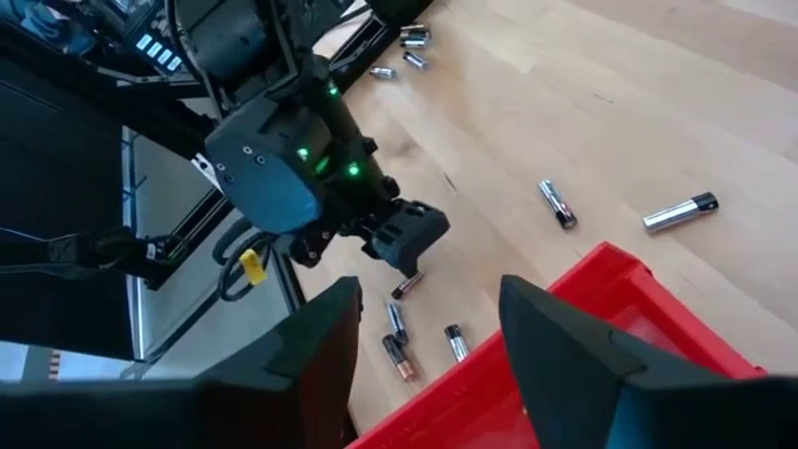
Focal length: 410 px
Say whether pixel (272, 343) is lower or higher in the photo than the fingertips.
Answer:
Pixel (272, 343) is lower in the photo.
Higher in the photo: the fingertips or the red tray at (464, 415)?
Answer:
In the photo, the fingertips appear higher than the red tray at (464, 415).
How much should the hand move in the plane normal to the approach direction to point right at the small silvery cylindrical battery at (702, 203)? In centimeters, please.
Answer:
To line the gripper up with the small silvery cylindrical battery at (702, 203) in its own frame, it should move 21.8 centimeters to the right and 3.8 centimeters down.
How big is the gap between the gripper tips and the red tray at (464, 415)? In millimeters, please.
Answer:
I estimate 255 millimeters.
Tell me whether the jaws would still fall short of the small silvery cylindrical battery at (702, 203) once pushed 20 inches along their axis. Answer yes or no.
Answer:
No
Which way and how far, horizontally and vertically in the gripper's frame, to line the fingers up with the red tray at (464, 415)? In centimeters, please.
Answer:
Aligning the claw with the red tray at (464, 415) in the gripper's own frame takes 4.2 centimeters to the right and 20.2 centimeters down.
